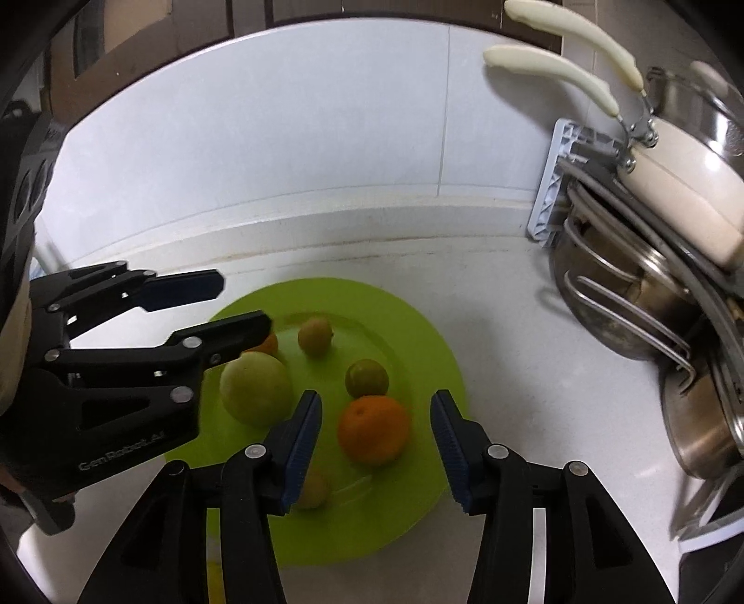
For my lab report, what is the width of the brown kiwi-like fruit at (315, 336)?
2.6 centimeters
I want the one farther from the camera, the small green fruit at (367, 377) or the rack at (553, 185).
the rack
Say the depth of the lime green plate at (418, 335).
21.0 centimeters
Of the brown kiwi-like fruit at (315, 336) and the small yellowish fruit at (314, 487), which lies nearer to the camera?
the small yellowish fruit
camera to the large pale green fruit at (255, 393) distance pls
15.6 centimeters
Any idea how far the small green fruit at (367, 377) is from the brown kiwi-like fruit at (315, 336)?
5.0 centimeters
